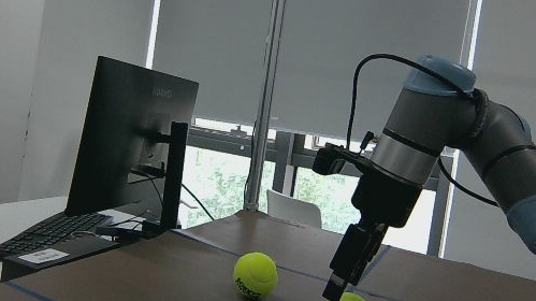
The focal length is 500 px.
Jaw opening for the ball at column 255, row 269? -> 67 mm
